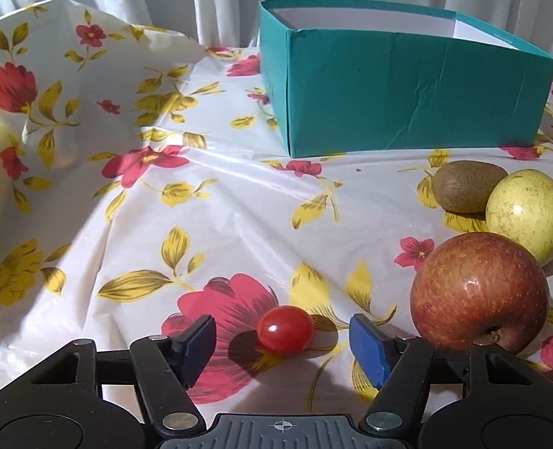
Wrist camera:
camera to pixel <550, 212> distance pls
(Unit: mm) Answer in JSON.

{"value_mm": 157}

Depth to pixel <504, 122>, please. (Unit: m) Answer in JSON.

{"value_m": 0.281}

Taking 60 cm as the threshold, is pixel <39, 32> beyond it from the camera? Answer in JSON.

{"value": false}

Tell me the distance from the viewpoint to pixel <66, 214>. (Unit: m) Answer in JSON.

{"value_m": 0.250}

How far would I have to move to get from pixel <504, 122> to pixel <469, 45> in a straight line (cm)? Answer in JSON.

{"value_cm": 10.2}

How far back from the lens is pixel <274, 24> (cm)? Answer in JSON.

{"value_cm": 24.8}

